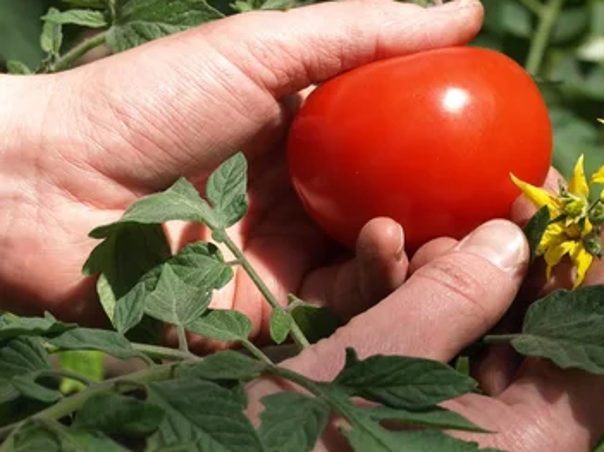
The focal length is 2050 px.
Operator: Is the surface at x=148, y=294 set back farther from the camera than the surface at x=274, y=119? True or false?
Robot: false
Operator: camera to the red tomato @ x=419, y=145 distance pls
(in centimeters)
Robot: about 61.1 cm
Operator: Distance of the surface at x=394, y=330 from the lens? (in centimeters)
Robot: about 56.9 cm
